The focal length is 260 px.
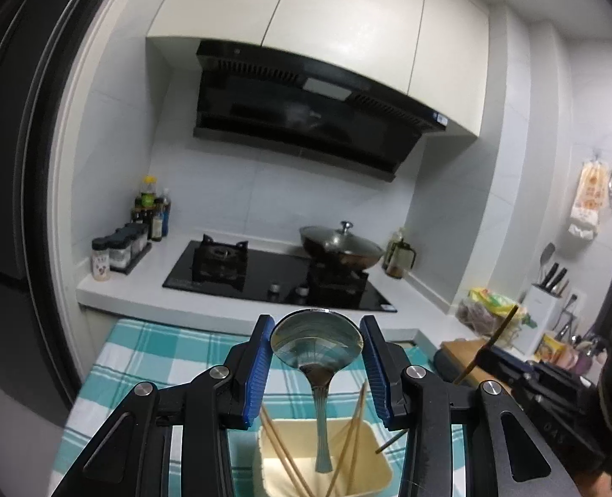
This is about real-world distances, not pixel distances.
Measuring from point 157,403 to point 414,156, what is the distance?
1.37m

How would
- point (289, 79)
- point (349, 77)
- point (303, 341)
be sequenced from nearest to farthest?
point (303, 341), point (349, 77), point (289, 79)

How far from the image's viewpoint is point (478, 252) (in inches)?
33.07

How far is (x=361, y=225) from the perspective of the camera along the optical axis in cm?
124.1

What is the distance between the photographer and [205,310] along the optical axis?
603mm

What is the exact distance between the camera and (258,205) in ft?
3.65

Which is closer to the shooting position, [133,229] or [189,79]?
[133,229]

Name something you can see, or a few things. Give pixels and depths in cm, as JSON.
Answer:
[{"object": "teal checked tablecloth", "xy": [157, 357], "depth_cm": 46.6}, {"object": "cream utensil box", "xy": [275, 479], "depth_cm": 28.1}, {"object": "steel spoon", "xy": [318, 348], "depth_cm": 9.8}]

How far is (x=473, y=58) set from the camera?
2.299ft

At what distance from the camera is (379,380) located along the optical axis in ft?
0.25

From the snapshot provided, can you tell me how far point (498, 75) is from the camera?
0.67 metres

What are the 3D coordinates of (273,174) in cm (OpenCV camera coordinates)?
(-13.9, -31.8, 108.4)

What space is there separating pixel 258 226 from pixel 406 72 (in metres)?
0.87

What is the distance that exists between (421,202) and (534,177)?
22.80 inches

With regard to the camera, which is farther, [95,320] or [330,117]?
[330,117]

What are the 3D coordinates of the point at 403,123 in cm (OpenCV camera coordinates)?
(37.2, -48.9, 88.3)

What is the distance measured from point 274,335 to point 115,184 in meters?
0.85

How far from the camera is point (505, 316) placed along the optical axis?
27.40 inches
